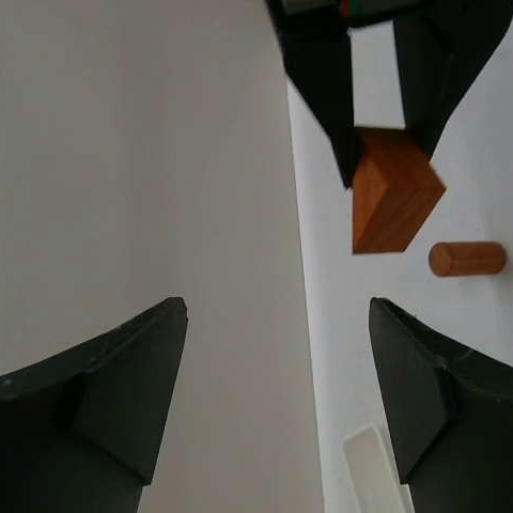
If someone blew on the small wooden cylinder at (452, 259) from the side facing away from the middle of the photo, which way would it drift in the image, left or right?
Left.
Sharing only one half of the picture, left or right, which half would mostly show the wood block at (398, 186)?
Right.
